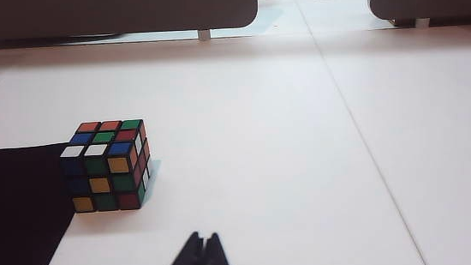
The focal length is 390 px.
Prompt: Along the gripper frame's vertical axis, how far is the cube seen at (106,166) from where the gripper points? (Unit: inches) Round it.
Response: 5 inches down

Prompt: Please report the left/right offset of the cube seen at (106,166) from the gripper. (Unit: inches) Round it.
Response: 4 inches to the left

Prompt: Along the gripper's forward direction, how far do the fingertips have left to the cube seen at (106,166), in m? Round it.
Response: 0.18 meters

